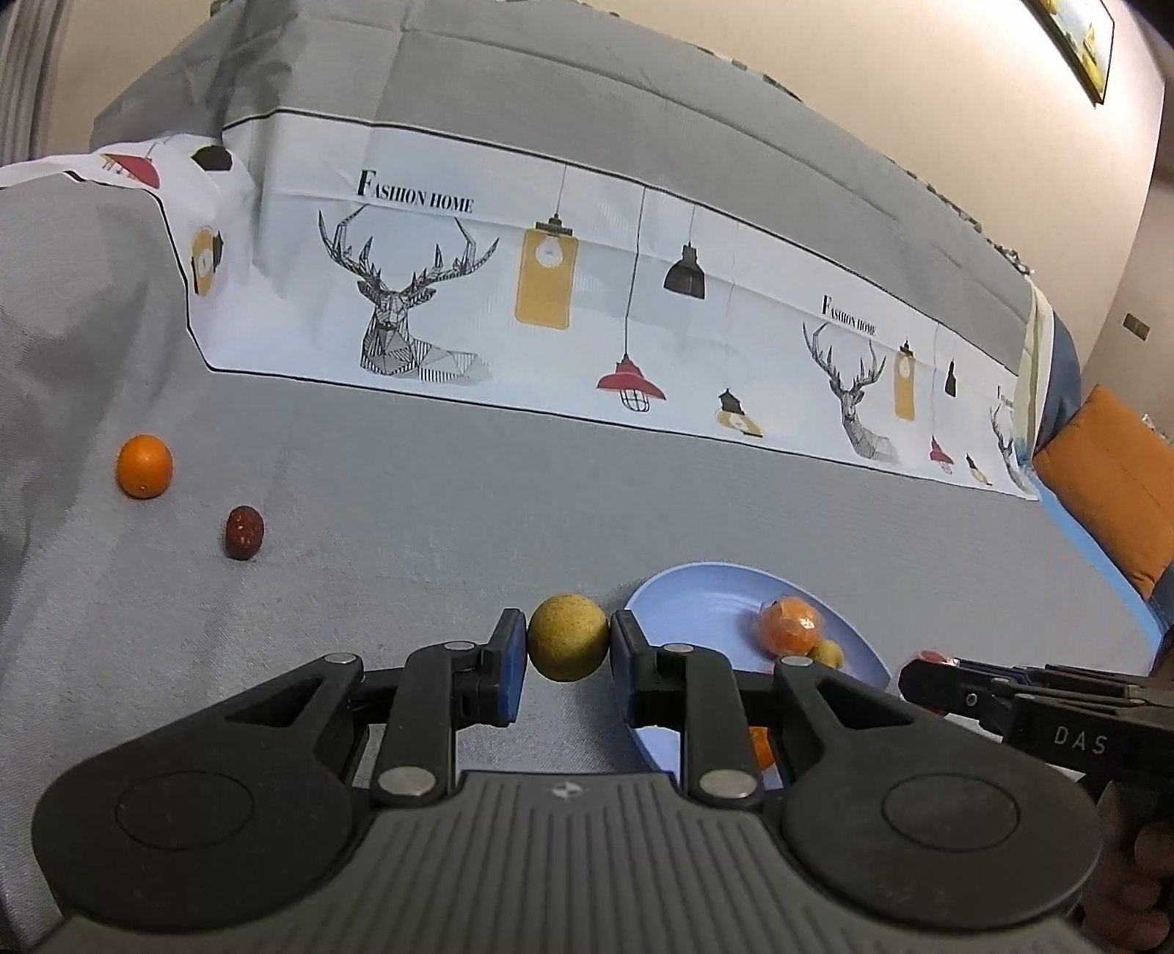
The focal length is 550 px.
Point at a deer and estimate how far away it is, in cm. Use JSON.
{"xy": [393, 352], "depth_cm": 48.2}
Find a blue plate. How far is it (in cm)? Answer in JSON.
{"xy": [703, 604], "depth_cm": 33.9}
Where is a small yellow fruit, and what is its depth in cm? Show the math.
Location: (569, 627)
Opposite edges: (567, 594), (567, 681)
Size in the image = 681 − 594 = 87 px
Real size ≈ 2.4 cm
Depth = focal length × real size ÷ size in the image = 550 × 2.4 ÷ 87 = 15.2 cm
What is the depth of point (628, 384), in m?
0.572
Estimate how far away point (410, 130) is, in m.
0.466
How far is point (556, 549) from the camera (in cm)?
35.7
